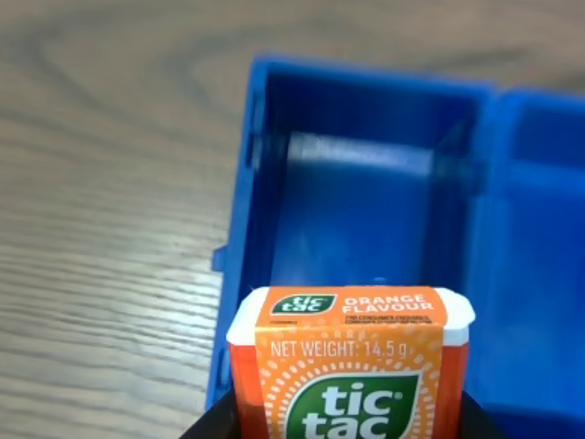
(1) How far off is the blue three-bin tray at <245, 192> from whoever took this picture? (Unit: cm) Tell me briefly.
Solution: Roughly 18.5 centimeters.
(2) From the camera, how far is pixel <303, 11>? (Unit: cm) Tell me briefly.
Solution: Approximately 28.4 centimeters.
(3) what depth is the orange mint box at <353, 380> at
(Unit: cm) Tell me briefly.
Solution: The depth is 7.0 centimeters.
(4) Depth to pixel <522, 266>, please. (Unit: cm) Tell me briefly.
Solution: Roughly 25.5 centimeters from the viewpoint.
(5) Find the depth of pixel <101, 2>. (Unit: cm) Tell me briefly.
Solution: 29.0 centimeters from the camera.
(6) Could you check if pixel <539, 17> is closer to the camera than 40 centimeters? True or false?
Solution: True
